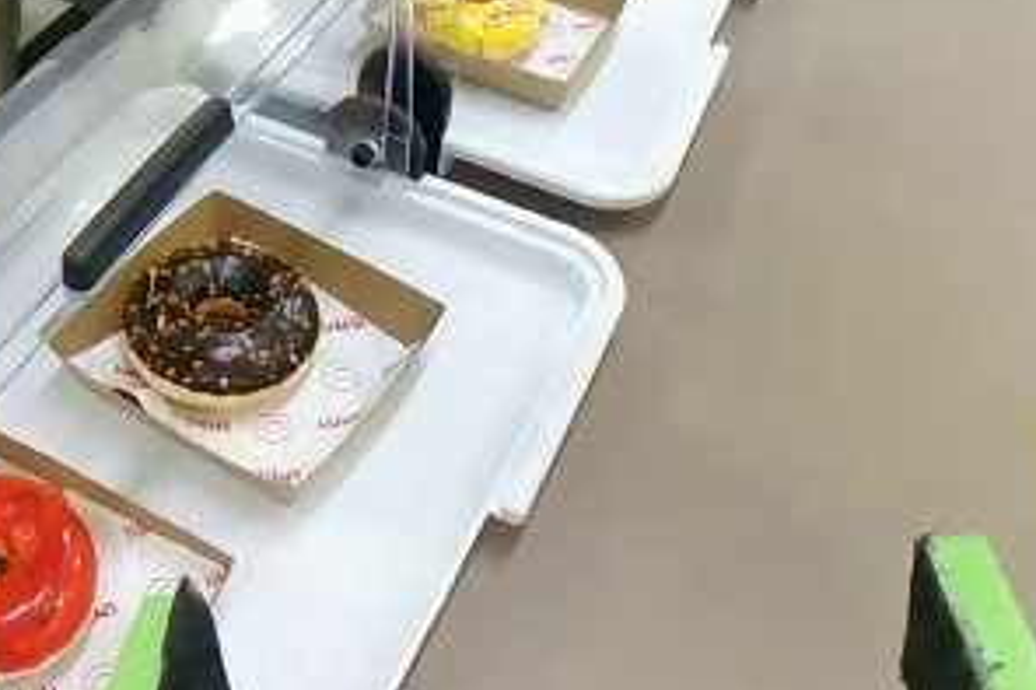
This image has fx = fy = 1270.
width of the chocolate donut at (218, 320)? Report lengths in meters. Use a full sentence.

The real-world width of the chocolate donut at (218, 320) is close to 0.090 m.

